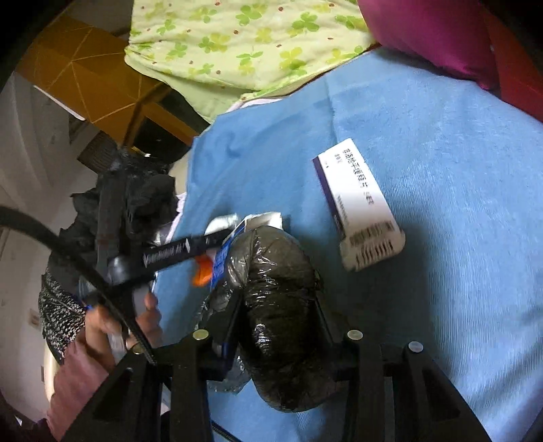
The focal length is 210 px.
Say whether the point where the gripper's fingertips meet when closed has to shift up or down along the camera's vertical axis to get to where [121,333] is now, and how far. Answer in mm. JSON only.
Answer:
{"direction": "down", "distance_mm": 55}

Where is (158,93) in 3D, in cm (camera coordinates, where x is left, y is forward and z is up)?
(57.1, 71.3, 71.2)

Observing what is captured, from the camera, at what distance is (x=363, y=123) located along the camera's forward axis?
197mm

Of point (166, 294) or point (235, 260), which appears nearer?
point (235, 260)

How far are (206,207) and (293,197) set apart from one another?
0.286 meters

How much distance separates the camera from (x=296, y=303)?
0.321 feet

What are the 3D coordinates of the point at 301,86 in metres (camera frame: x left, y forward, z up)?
(-0.079, 0.493, 0.450)

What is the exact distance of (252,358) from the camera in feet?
0.285

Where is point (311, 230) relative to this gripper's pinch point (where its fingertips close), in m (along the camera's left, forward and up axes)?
(-0.031, 0.056, 0.044)

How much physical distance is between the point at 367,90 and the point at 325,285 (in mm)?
280

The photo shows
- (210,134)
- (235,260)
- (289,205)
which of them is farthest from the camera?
(210,134)

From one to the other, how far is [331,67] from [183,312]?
68.8 cm

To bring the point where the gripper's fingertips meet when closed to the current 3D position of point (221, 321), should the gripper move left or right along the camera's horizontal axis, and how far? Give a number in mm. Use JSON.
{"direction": "left", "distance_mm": 25}

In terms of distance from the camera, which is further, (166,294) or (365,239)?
(166,294)

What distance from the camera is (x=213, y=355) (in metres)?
0.068

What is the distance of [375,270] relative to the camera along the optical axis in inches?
4.90

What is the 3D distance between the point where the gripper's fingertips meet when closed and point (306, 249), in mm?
62

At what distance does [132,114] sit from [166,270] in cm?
83.5

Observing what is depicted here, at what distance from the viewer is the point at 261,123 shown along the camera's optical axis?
456mm

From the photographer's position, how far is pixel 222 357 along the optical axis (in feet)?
0.220

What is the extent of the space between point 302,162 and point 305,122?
0.349 ft

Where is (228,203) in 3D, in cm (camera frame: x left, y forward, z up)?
(8.3, 36.2, 6.3)

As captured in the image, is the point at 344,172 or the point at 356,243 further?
the point at 344,172

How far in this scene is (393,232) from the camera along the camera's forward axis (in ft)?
0.357

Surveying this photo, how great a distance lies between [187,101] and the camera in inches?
32.17

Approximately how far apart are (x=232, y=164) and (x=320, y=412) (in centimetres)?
48.9

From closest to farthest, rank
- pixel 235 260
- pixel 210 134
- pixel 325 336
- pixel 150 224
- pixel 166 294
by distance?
pixel 325 336, pixel 235 260, pixel 166 294, pixel 210 134, pixel 150 224
